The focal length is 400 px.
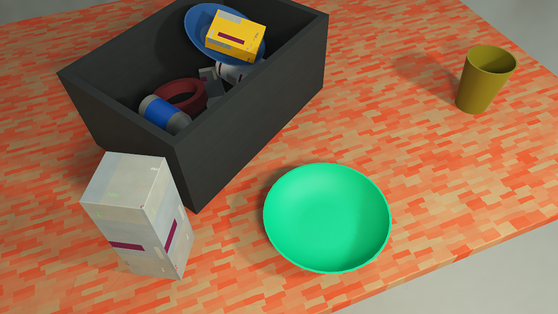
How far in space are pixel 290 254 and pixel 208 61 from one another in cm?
49.7

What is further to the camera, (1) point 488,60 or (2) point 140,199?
(1) point 488,60

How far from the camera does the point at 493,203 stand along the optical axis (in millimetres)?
656

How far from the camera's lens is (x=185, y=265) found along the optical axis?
59.3cm

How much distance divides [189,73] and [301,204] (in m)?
0.394

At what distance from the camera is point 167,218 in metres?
0.501

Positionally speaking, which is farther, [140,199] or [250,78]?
[250,78]

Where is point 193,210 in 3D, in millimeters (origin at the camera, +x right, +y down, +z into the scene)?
(-139, 88, 649)

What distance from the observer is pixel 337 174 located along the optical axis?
66.3cm

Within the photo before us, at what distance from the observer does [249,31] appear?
2.315ft

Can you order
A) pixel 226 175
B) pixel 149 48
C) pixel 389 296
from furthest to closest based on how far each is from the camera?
pixel 389 296 → pixel 149 48 → pixel 226 175

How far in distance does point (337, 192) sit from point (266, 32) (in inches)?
14.56

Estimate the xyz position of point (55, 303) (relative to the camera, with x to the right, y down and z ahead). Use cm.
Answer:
(-31.6, 20.7, 56.5)

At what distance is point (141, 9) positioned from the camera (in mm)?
1044

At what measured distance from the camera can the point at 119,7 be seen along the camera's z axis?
1.054m

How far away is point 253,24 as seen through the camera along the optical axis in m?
0.713

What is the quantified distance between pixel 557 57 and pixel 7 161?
2418 mm
